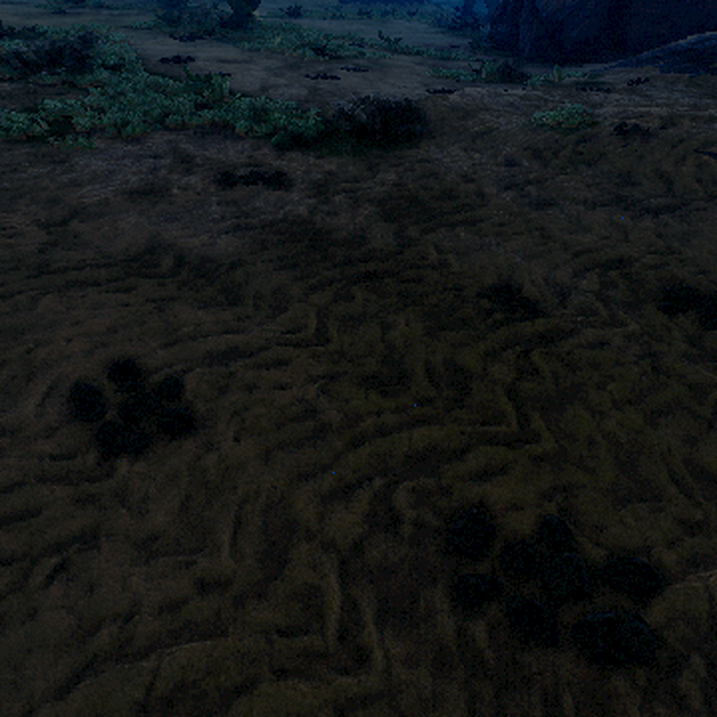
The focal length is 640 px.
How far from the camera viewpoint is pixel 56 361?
376 centimetres

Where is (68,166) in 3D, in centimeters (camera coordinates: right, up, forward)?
(-297, 204, 682)

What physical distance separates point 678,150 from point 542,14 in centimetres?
1417

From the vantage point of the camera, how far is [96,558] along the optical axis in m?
2.66

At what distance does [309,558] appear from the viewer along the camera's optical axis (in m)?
2.63

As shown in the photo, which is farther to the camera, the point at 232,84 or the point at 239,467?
the point at 232,84

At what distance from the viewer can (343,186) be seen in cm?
643

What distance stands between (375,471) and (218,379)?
1098 mm

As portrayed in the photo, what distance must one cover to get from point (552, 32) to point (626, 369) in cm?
1778

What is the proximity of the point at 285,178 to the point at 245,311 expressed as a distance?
292cm

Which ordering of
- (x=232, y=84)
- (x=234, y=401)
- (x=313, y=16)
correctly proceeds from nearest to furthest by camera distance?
(x=234, y=401)
(x=232, y=84)
(x=313, y=16)

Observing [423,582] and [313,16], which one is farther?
[313,16]

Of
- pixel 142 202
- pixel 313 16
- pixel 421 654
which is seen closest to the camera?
pixel 421 654

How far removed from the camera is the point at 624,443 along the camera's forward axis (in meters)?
3.16

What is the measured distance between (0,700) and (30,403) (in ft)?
5.01

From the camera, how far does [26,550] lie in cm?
269

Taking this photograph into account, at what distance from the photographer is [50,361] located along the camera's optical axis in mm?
3760

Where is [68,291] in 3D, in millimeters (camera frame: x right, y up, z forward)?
(-1894, 478, 4478)

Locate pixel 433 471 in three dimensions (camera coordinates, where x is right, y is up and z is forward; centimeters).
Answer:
(36, -51, 305)

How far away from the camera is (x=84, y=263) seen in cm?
480

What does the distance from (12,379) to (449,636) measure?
2633 millimetres

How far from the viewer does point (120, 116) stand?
8496mm
